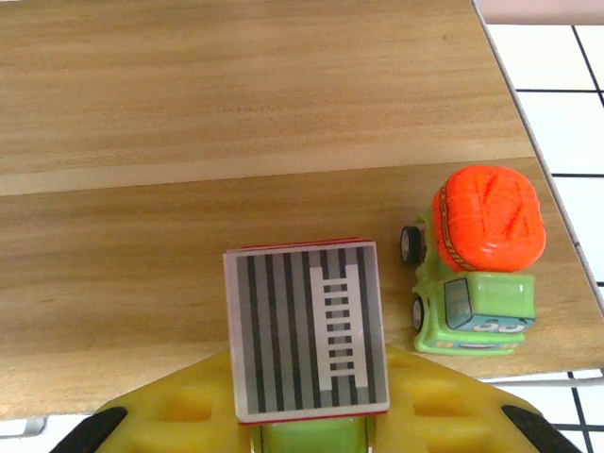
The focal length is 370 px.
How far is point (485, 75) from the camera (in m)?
0.165
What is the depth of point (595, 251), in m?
0.301
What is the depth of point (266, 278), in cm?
6.4
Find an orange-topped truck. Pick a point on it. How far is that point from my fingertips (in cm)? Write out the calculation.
Where the fingertips would meet: at (310, 367), depth ≈ 9.3 cm
Orange-topped truck: at (478, 235), depth ≈ 9.4 cm
Forward = object depth − fingertip depth = 9.4 − 9.3 = 0.1 cm
Right of the fingertips ≈ 4.3 cm
Down from the fingertips ≈ -3.3 cm
Straight-line distance = √(forward² + right² + down²) = √(0.1² + 4.3² + (-3.3)²) = 5.4 cm
